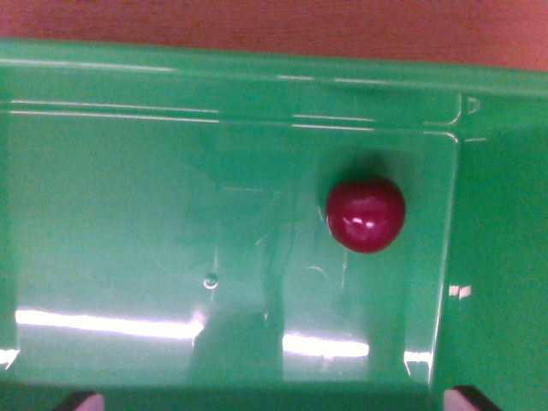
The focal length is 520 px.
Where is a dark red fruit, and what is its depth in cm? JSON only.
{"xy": [364, 210], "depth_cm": 33.0}
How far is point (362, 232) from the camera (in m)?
0.332
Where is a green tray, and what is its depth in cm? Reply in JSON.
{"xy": [175, 274], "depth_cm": 37.5}
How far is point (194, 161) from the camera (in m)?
0.361
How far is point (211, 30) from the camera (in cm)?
34.8
